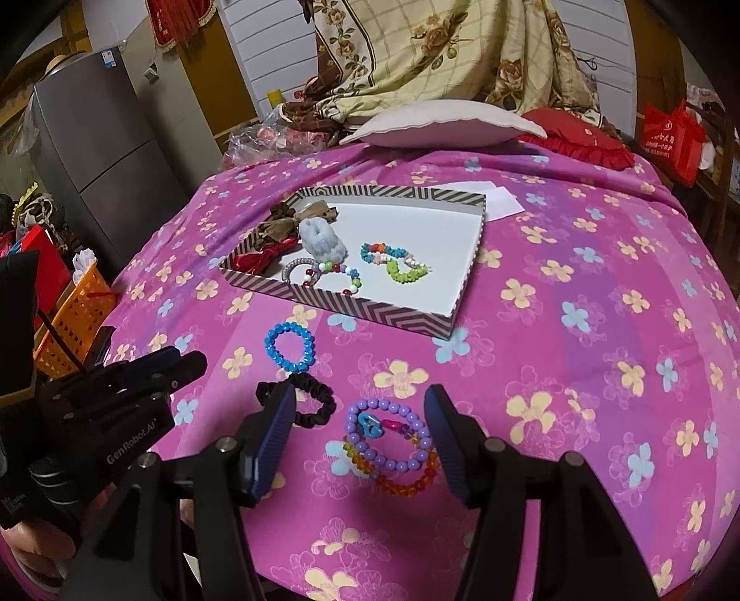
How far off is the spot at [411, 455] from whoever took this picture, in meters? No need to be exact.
0.20
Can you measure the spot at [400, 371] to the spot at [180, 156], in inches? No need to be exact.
77
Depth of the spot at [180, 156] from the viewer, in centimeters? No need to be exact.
136
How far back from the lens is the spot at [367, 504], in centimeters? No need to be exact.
18
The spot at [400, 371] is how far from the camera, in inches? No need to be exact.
10
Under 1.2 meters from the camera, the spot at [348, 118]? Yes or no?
Yes.
